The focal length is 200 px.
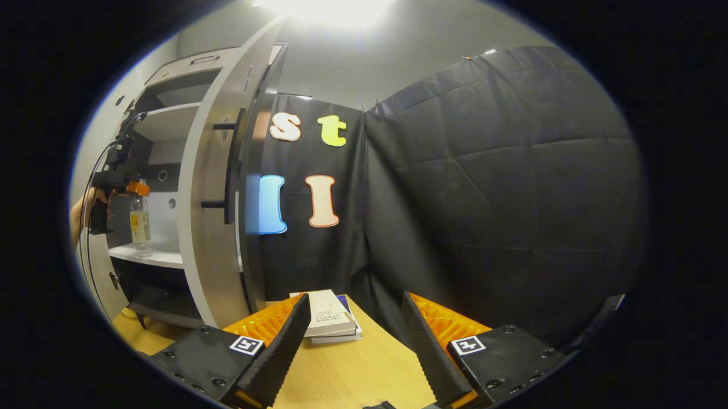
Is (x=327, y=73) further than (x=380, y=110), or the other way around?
(x=327, y=73)

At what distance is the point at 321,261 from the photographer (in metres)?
0.958

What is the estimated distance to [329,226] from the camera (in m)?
1.019

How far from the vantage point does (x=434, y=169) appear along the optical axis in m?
0.765

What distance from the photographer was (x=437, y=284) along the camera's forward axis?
2.341ft

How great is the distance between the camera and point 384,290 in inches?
37.40

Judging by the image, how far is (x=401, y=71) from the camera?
1414mm

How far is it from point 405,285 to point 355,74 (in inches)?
74.30

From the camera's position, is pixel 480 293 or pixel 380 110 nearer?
pixel 480 293

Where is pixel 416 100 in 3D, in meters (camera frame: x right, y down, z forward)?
(0.276, -0.612, 0.842)

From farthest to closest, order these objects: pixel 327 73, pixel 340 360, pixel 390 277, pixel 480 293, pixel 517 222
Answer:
pixel 327 73
pixel 390 277
pixel 480 293
pixel 517 222
pixel 340 360

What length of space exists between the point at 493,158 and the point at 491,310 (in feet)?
2.046

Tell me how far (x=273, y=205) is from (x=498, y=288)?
979 millimetres

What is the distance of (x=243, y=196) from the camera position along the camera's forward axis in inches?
13.44

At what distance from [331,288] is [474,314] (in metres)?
0.759

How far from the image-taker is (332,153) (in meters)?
1.118

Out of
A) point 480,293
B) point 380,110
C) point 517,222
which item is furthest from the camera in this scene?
point 380,110

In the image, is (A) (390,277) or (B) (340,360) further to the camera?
(A) (390,277)

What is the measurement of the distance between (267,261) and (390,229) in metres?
0.621

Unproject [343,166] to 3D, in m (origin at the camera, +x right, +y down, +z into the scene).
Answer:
(-0.123, -0.266, 1.150)

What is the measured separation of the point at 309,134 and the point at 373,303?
1.189 m

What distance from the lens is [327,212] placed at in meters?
1.010

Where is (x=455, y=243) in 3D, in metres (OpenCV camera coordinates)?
(0.358, 0.167, 0.674)
